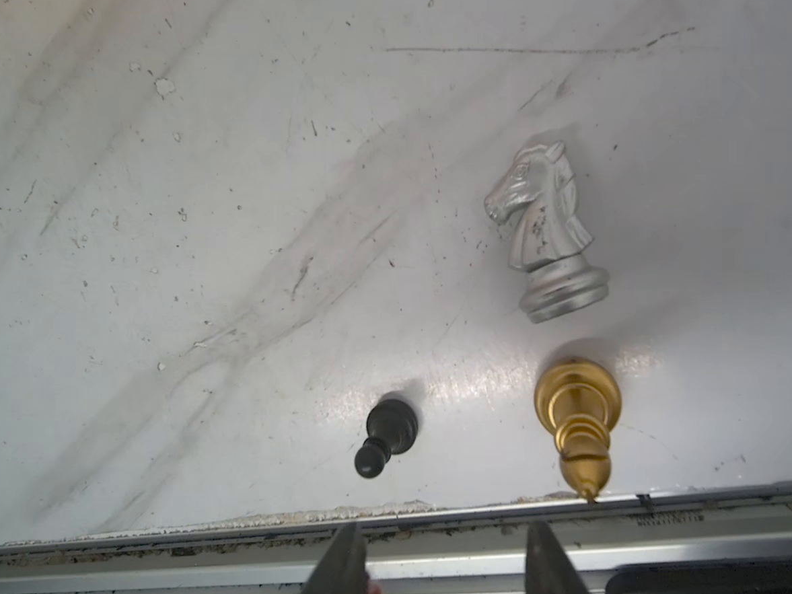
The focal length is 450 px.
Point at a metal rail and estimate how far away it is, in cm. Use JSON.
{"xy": [96, 574], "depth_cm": 25.3}
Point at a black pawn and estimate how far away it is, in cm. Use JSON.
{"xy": [387, 434], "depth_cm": 17.4}
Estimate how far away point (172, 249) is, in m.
0.197
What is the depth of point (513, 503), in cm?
18.2
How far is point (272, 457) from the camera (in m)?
0.206
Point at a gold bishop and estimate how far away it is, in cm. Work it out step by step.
Position in the image: (579, 424)
Edge pixels: (560, 362), (610, 474)
Size in the image = sqrt((610 - 560)^2 + (474 - 362)^2) = 123 px
Real size ≈ 4.0 cm
Distance = focal length * real size / size in the image = 450 * 4.0 / 123 = 14.6 cm
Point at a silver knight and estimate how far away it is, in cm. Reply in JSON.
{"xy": [548, 233], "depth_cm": 15.2}
